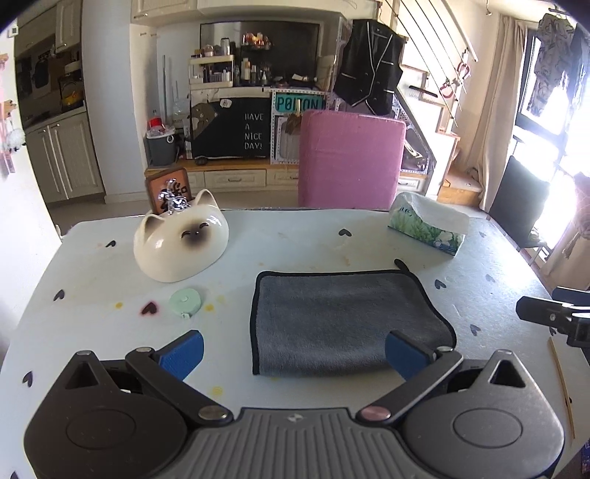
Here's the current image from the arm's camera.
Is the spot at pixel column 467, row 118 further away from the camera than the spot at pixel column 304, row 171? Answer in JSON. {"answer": true}
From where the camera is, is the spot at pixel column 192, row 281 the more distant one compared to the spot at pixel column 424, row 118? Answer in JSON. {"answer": false}
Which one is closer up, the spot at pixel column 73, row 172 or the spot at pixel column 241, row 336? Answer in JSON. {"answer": "spot at pixel column 241, row 336"}
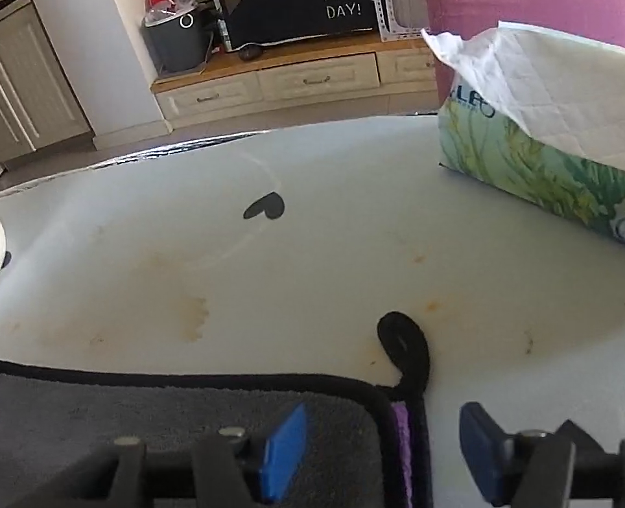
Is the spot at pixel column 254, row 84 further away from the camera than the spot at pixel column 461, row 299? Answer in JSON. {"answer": true}
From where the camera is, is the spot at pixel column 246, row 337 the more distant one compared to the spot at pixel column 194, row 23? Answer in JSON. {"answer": false}
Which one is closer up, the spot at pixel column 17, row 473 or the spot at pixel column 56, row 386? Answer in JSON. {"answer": "spot at pixel column 17, row 473"}
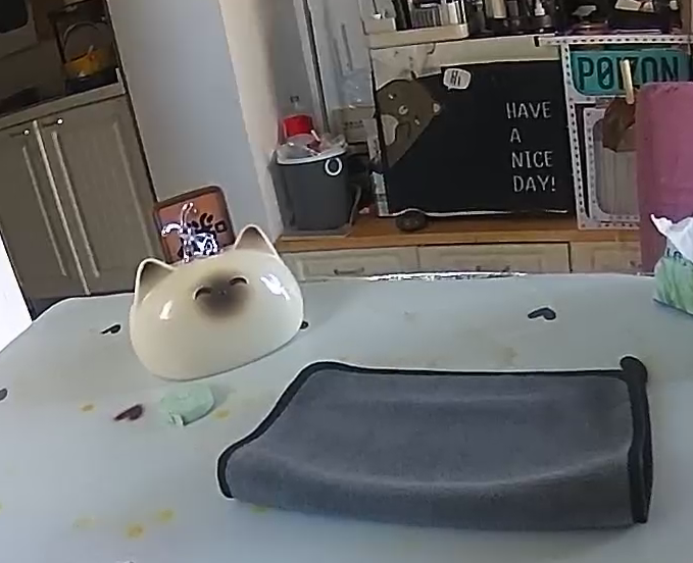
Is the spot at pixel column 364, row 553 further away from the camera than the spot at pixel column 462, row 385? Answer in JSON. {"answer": false}
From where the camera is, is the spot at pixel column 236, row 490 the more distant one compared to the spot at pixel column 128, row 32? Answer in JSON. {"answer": false}
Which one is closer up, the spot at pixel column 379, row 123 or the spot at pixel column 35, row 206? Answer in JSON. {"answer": "spot at pixel column 379, row 123"}
